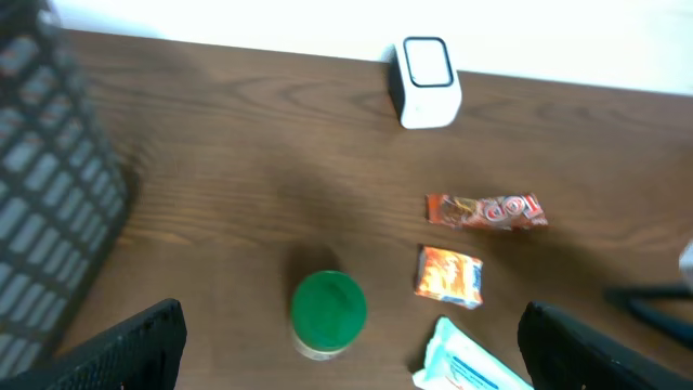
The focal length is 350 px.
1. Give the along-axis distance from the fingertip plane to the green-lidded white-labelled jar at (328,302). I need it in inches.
6.3 in
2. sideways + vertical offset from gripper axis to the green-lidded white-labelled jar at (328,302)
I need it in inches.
0.7 in left; 5.7 in down
